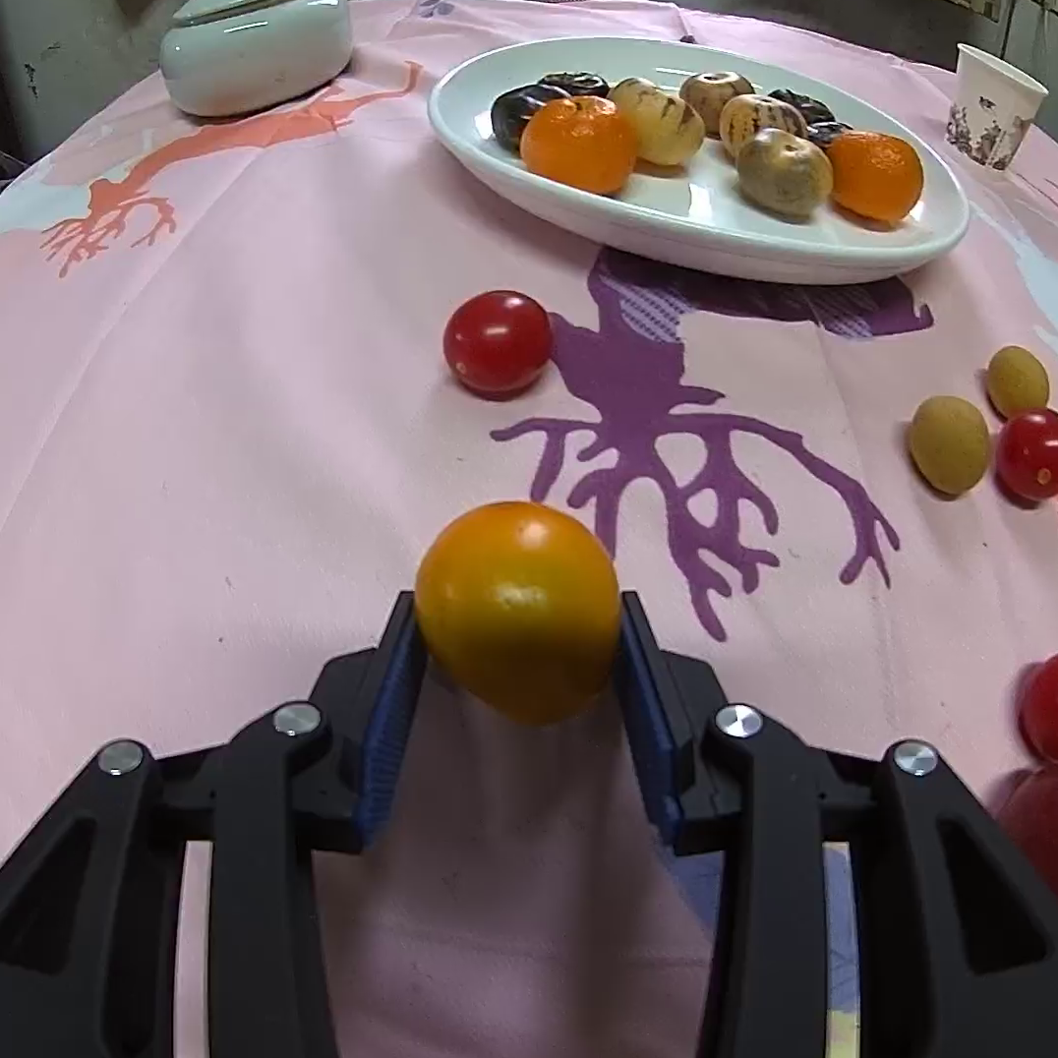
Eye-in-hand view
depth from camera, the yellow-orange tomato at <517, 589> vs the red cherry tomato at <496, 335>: closer
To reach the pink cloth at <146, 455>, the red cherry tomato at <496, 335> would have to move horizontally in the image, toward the left.
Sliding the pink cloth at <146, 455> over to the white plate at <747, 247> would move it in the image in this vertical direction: up.
